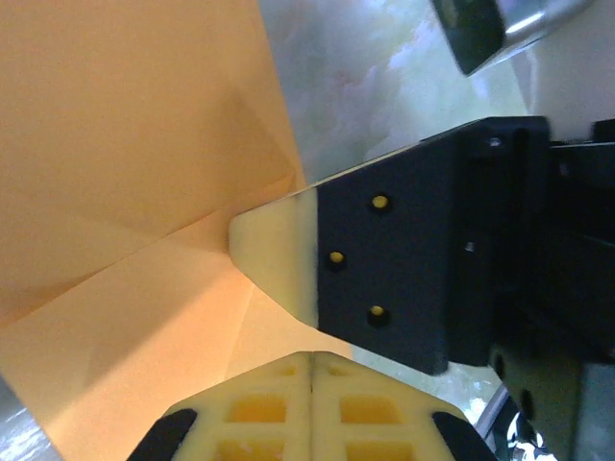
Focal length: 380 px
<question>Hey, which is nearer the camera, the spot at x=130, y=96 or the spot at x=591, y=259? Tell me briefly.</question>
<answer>The spot at x=591, y=259, it seems.</answer>
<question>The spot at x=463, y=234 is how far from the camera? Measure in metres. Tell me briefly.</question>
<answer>Estimated at 0.09 m.</answer>
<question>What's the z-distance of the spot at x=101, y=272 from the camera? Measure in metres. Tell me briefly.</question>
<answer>Maybe 0.10 m.</answer>
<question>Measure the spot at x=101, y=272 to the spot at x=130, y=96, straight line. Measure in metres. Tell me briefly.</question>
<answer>Somewhere around 0.05 m.</answer>
